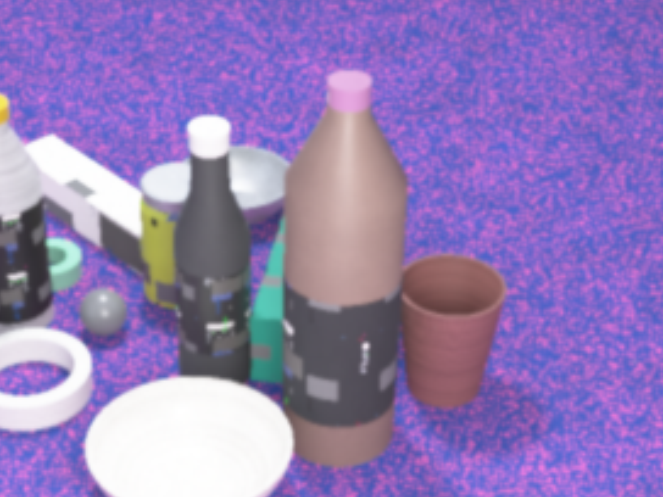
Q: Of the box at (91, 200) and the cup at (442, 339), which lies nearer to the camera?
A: That would be the cup.
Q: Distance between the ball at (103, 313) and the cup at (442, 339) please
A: Straight line: 0.29 meters.
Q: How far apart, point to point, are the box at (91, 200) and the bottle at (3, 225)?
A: About 0.17 meters apart.
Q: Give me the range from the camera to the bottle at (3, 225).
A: Approximately 1.26 meters.
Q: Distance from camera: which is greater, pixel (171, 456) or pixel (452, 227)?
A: Pixel (452, 227) is further.
